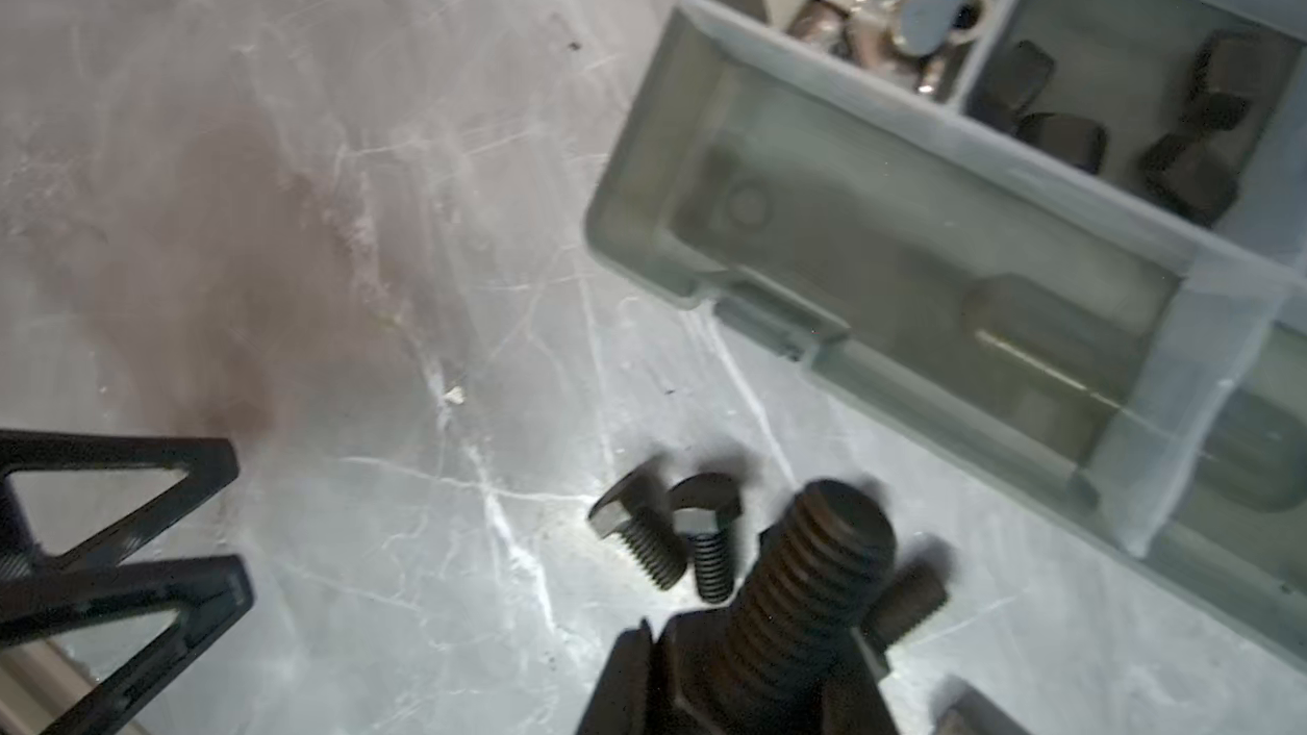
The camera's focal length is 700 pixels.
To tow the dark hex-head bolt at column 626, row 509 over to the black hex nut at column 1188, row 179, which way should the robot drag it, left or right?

right

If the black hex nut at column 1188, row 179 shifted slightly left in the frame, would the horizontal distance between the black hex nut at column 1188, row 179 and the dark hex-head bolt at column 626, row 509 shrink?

yes

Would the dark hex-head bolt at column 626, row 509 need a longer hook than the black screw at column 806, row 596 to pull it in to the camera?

yes

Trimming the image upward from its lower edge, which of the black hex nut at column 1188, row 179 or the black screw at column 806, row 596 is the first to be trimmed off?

the black screw

